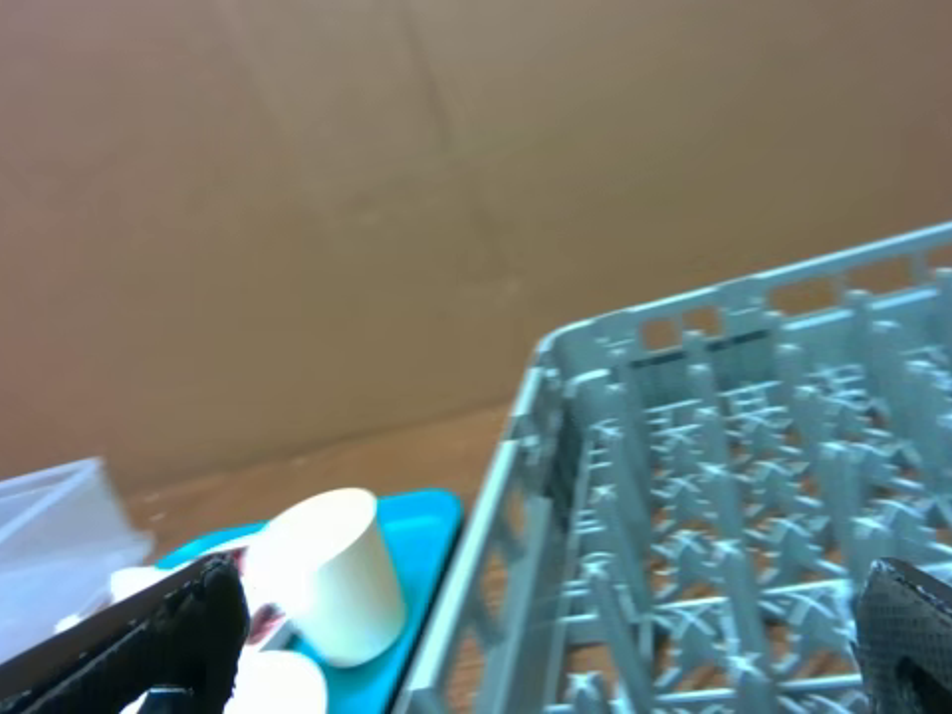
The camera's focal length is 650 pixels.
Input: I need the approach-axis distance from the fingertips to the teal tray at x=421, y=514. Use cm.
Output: ~34 cm
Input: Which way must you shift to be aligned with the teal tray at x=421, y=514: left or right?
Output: Left
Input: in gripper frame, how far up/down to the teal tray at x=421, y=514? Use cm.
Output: 26 cm down
